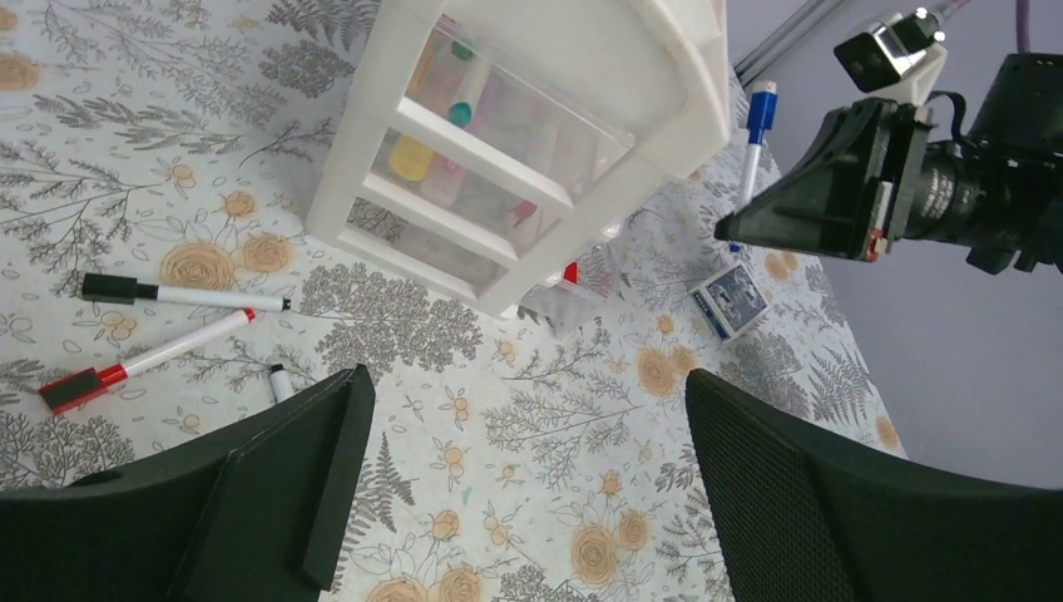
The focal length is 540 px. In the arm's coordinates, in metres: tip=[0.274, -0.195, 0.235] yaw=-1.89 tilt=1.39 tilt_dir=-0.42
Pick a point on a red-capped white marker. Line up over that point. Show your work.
Red-capped white marker: pixel (144, 364)
Spot straight below the gripper: (338, 492)
Offset right in the image ≈ -0.115 m
Offset up in the image ≈ 0.055 m
Image right, in the arm's axes = (cos(yaw), sin(yaw)) = (cos(-1.89), sin(-1.89)) = (-0.314, -0.949)
Image up, in the arm's axes = (-sin(yaw), cos(yaw)) = (0.949, -0.314)
Move = offset right × image right + offset up × image up = -0.115 × (-0.314, -0.949) + 0.055 × (0.949, -0.314) = (0.088, 0.092) m
New position = tip + move = (0.274, -0.195) + (0.088, 0.092) = (0.362, -0.103) m
Distance to move = √(0.088² + 0.092²) = 0.127 m
Lined up before the move (within 0.02 m)? 0.127 ≥ 0.02, so no
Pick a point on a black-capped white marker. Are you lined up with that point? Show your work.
Black-capped white marker: pixel (181, 296)
Spot straight below the gripper: (338, 492)
Offset right in the image ≈ -0.109 m
Offset up in the image ≈ 0.098 m
Image right, in the arm's axes = (cos(yaw), sin(yaw)) = (cos(-1.89), sin(-1.89)) = (-0.314, -0.949)
Image up, in the arm's axes = (-sin(yaw), cos(yaw)) = (0.949, -0.314)
Move = offset right × image right + offset up × image up = -0.109 × (-0.314, -0.949) + 0.098 × (0.949, -0.314) = (0.127, 0.073) m
New position = tip + move = (0.274, -0.195) + (0.127, 0.073) = (0.401, -0.122) m
Distance to move = √(0.127² + 0.073²) = 0.146 m
Lined up (within 0.02 m)? 0.146 ≥ 0.02, so no
